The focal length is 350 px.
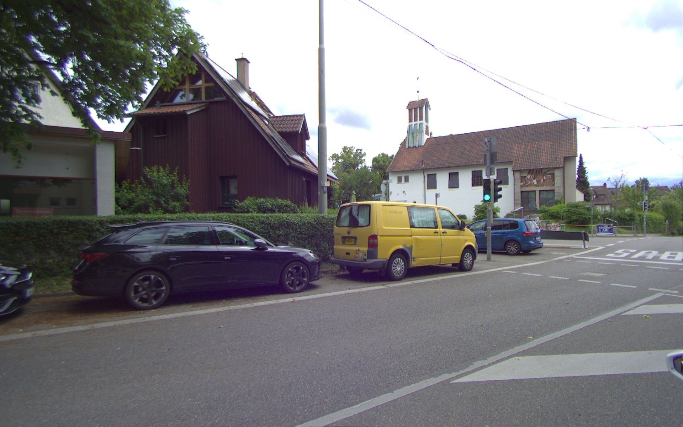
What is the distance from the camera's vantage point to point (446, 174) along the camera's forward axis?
51.4 metres

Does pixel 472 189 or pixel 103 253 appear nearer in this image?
pixel 103 253

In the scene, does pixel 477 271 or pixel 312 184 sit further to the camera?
pixel 312 184

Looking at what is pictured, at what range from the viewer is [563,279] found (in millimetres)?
8523

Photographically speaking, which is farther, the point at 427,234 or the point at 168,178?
the point at 168,178

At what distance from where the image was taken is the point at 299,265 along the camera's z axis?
738 cm

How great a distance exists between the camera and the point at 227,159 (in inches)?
635

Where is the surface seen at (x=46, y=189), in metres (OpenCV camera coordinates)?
(-12.84, -1.09, 15.10)

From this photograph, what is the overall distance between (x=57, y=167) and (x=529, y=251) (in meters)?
18.5

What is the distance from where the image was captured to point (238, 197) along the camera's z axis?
632 inches

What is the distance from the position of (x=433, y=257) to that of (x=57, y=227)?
8866mm

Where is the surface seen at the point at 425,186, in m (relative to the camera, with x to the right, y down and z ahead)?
(12.38, -4.25, 53.10)

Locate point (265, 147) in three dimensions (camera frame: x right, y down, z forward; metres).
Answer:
(-3.52, -2.98, 15.78)

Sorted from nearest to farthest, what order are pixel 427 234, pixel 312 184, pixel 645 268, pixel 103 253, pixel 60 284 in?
pixel 103 253
pixel 60 284
pixel 427 234
pixel 645 268
pixel 312 184

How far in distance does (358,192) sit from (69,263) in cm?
1603

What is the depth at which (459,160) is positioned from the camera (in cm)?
4986

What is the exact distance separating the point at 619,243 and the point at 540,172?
27.8m

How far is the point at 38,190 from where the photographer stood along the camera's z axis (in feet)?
49.1

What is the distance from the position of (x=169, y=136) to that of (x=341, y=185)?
9.78 m

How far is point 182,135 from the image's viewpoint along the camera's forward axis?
15.0 metres

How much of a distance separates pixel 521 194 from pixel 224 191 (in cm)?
3999

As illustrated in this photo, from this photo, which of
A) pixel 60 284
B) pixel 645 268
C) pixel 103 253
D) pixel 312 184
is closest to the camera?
pixel 103 253

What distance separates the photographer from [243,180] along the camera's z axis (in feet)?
52.4
